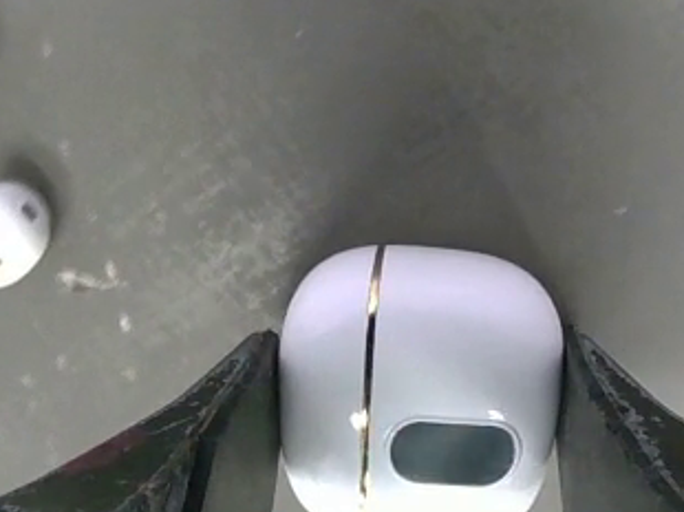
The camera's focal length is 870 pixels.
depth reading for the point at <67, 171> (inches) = 6.1
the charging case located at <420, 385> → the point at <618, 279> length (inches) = 1.5
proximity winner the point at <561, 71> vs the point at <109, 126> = point at <561, 71>
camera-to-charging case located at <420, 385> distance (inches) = 5.1
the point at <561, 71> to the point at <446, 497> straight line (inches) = 2.7
